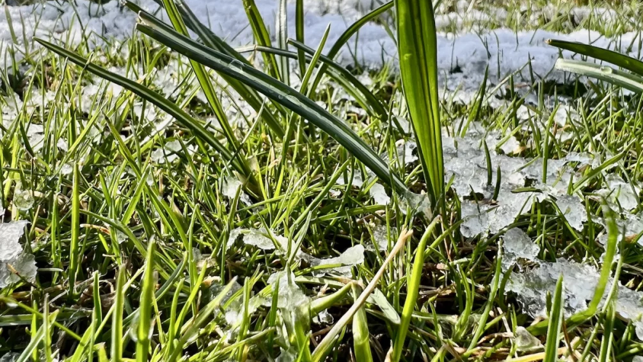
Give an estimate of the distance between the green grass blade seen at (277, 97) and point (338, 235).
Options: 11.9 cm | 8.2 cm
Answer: 8.2 cm
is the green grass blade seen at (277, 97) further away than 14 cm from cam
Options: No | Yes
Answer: Yes
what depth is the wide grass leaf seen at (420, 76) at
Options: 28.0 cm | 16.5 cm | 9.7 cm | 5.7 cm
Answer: 28.0 cm
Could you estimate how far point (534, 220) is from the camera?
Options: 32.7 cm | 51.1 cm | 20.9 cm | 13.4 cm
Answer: 32.7 cm
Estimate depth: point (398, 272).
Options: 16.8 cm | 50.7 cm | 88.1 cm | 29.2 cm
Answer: 29.2 cm
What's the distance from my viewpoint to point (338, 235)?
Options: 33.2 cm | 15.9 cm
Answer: 33.2 cm
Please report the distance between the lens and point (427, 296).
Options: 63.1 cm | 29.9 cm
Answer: 29.9 cm
